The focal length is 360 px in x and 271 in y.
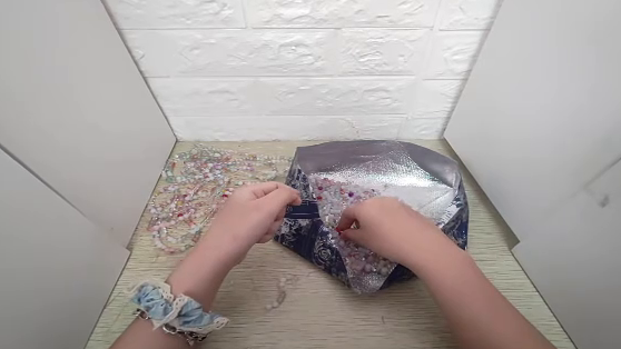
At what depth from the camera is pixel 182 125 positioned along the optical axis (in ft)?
1.629

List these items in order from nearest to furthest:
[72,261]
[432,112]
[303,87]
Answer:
[72,261], [303,87], [432,112]

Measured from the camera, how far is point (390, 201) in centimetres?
33.0

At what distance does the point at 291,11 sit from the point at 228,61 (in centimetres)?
10.2

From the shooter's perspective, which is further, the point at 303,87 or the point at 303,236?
the point at 303,87

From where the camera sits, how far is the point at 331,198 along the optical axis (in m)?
0.425

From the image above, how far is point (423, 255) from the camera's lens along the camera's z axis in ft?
0.913

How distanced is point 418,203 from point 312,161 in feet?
0.484

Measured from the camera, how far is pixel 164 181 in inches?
17.83

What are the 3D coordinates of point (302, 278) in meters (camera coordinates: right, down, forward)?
(-0.007, 0.134, 0.348)

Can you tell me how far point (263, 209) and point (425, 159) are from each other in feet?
0.752

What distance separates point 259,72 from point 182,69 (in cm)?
9.1

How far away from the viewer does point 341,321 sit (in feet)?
1.044

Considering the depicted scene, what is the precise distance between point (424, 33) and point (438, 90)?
0.100 m

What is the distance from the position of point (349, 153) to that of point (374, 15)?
7.63 inches

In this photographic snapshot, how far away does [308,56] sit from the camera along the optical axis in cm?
39.6

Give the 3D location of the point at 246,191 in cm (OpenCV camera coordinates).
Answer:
(-5.6, 2.0, 31.1)

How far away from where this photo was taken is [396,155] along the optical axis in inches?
17.00

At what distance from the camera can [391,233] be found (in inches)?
11.67

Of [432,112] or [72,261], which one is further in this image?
[432,112]

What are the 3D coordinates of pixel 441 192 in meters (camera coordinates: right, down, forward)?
(0.160, 0.029, 0.434)

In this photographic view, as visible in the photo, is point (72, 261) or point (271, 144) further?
point (271, 144)

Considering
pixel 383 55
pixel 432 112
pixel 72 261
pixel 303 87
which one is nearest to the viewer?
pixel 72 261
